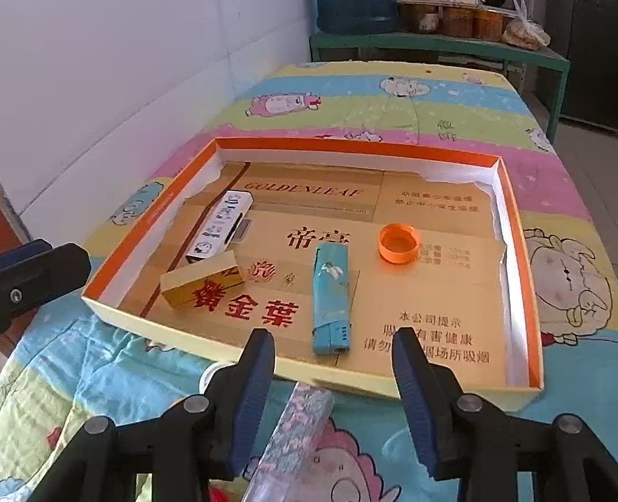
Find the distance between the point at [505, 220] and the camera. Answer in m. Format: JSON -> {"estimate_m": 0.25}
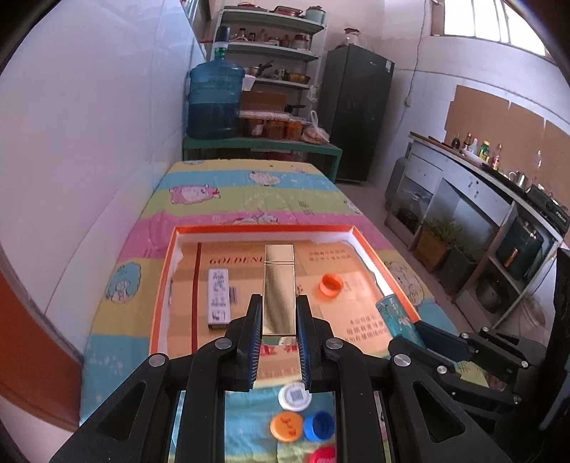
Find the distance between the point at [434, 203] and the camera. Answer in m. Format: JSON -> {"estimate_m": 1.15}
